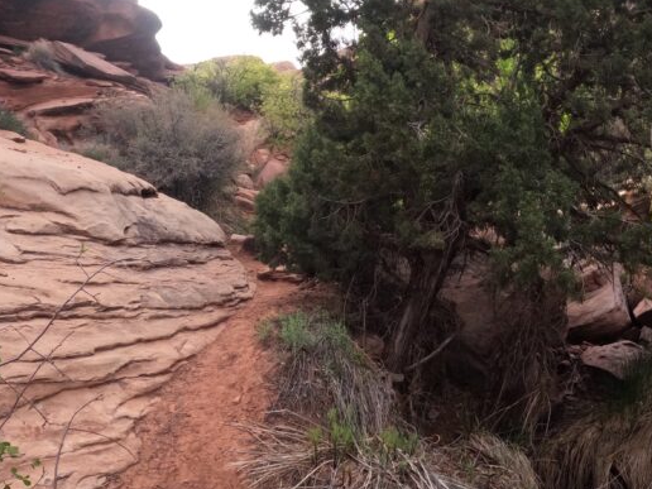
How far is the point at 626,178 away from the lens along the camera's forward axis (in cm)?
898

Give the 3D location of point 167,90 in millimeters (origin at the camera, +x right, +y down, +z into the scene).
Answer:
(-2977, -2880, 16788)

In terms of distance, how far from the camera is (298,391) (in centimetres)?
708

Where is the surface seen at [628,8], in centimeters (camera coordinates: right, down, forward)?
(275, -215, 844)

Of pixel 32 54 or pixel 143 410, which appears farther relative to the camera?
pixel 32 54

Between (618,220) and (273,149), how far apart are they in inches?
379

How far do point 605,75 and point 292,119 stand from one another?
9.14 metres

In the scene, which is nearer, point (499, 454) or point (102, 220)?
point (499, 454)

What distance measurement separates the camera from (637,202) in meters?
9.58

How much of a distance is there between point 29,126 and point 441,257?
7.76m

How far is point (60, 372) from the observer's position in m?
6.55

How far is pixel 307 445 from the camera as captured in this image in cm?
624

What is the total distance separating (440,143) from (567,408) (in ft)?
11.3

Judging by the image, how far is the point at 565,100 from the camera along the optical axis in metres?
8.46

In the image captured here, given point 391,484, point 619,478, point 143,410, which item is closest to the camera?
point 391,484

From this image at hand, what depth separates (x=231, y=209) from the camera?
1301 centimetres

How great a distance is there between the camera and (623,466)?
313 inches

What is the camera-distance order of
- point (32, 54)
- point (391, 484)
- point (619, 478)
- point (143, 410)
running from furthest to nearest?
point (32, 54), point (619, 478), point (143, 410), point (391, 484)

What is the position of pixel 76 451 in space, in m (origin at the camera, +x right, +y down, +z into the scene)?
(-1.71, 1.42, 6.04)

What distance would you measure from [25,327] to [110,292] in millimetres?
1242

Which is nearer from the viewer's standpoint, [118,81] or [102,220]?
[102,220]

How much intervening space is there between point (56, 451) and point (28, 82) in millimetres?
11641

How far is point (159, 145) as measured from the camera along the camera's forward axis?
12.8 meters
